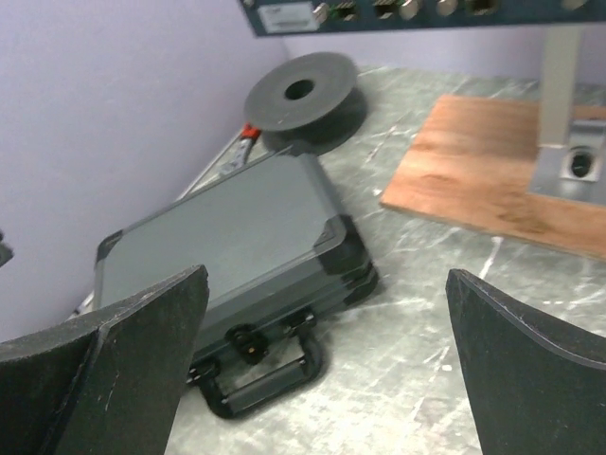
Q: Need depth of the surface at (126, 260) from the camera. Tell me briefly.
A: 52 cm or so.
Q: Need depth of the surface at (206, 46) from the camera. Tell me briefly.
A: 75 cm or so.
Q: Need depth of the surface at (464, 323) from the camera. Tell me briefly.
A: 12 cm or so.
Q: Need depth of the surface at (445, 143) from the camera. Tell me briefly.
A: 56 cm or so.
Q: Need depth of the surface at (322, 58) from the camera. Tell me briefly.
A: 71 cm or so.
Q: Need depth of the surface at (153, 102) from the camera. Tell me briefly.
A: 71 cm or so.
